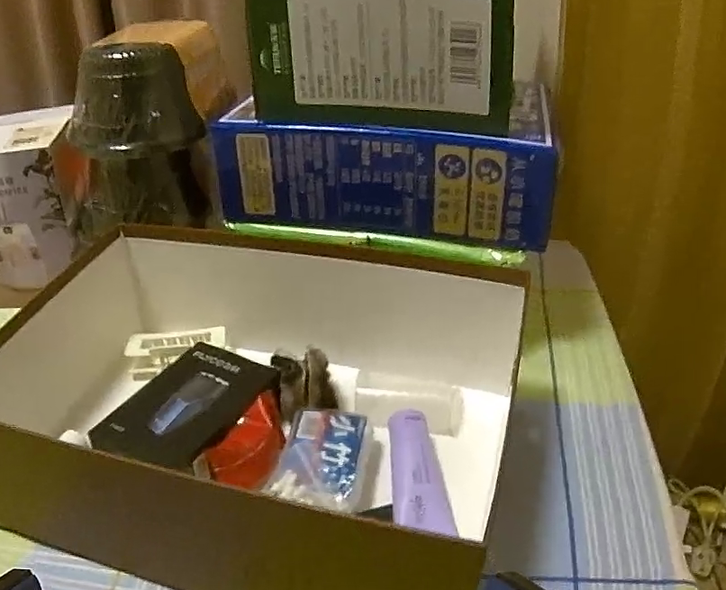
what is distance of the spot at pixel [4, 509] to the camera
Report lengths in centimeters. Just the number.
38.8

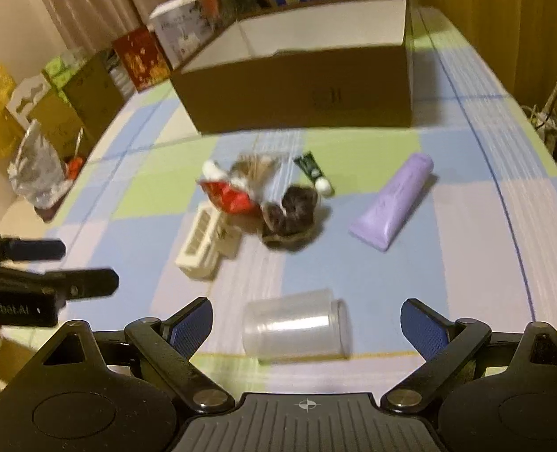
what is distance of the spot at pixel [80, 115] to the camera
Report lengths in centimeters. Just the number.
114.0

